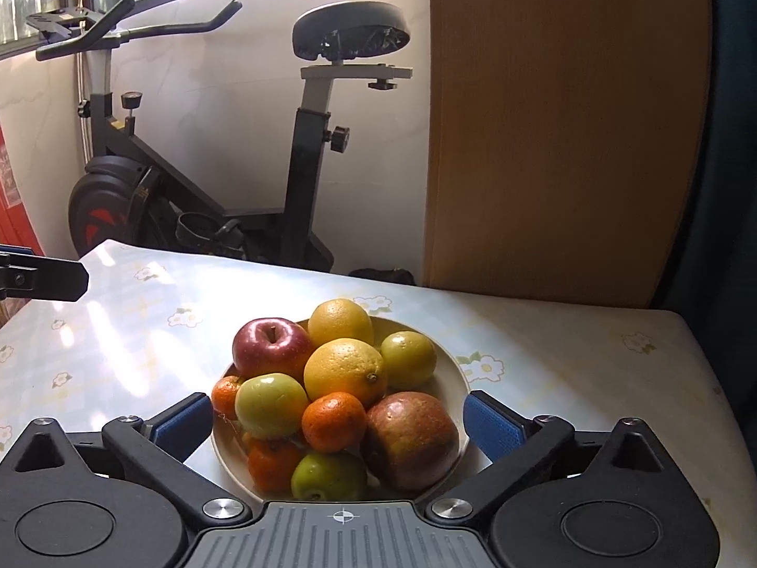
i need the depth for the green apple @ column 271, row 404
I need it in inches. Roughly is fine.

Roughly 9in.

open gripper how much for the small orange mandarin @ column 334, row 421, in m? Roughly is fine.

Just about 0.04m.

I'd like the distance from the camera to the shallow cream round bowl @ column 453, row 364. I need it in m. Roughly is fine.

Maybe 0.30m.

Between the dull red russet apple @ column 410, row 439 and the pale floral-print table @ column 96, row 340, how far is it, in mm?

364mm or so.

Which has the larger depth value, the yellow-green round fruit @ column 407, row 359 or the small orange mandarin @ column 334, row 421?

The yellow-green round fruit is the more distant one.

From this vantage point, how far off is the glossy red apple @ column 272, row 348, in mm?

Somewhere near 283mm.

